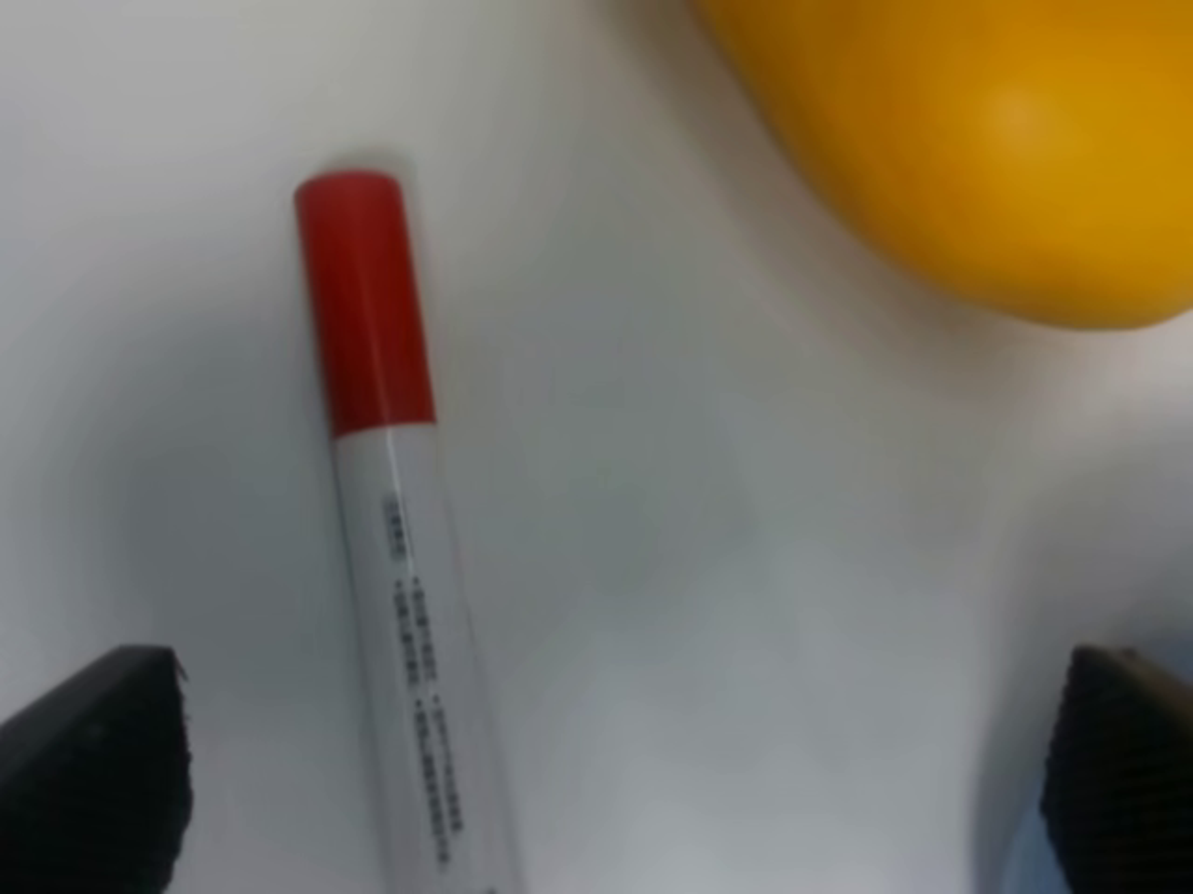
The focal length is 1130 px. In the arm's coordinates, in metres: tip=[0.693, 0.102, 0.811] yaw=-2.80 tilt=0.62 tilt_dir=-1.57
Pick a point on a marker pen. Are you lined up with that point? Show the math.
Marker pen: pixel (450, 846)
Where the gripper would land if lowered vertically: (513, 708)
Offset right in the picture ≈ -0.012 m
Offset up in the picture ≈ -0.018 m
Picture right, in the arm's axes = (cos(yaw), sin(yaw)) = (cos(-2.80), sin(-2.80)) = (-0.942, -0.335)
Picture up, in the arm's axes = (-sin(yaw), cos(yaw)) = (0.335, -0.942)
Move = offset right × picture right + offset up × picture up = -0.012 × (-0.942, -0.335) + (-0.018) × (0.335, -0.942) = (0.005, 0.021) m
New position = tip + move = (0.693, 0.102) + (0.005, 0.021) = (0.698, 0.123) m
Distance to move = √(0.005² + 0.021²) = 0.022 m
Lined up (within 0.02 m)? 0.022 ≥ 0.02, so no
